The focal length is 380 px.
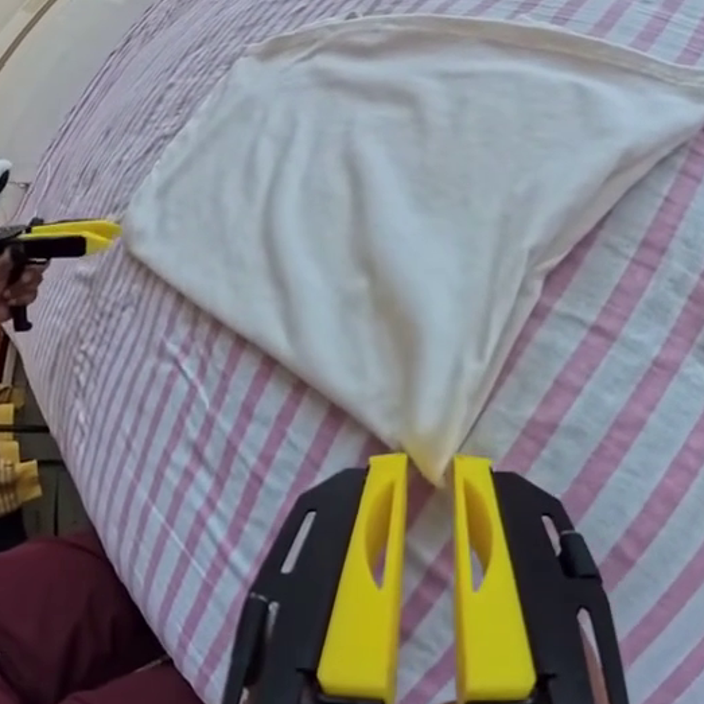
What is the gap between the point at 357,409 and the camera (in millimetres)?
278

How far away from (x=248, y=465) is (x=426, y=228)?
246 millimetres

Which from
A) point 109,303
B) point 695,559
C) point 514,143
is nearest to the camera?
point 695,559

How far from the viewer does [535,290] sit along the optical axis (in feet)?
0.76

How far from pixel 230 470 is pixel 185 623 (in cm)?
20.3

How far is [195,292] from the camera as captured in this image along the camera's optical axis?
1.377ft

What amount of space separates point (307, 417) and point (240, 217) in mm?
244

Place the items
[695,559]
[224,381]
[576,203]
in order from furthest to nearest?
[224,381], [576,203], [695,559]

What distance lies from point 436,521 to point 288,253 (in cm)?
26.5

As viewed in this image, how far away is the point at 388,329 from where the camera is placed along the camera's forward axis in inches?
11.08

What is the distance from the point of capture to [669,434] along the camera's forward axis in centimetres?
16.4

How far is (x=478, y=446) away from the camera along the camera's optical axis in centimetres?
22.4

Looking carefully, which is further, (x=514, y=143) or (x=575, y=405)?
(x=514, y=143)

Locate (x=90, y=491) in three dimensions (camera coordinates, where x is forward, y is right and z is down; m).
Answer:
(0.504, -0.424, 0.183)

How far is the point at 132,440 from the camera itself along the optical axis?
44.5 cm

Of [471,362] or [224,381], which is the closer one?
[471,362]

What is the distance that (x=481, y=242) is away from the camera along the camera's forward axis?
260mm

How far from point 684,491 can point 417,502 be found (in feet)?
0.57

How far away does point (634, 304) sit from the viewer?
7.63 inches

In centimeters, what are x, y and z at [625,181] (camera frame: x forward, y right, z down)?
(21.4, 17.9, -13.5)

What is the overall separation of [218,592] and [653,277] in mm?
452

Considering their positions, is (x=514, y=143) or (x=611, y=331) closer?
(x=611, y=331)

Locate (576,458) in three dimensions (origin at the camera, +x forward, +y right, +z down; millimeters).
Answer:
(190, 133, 58)
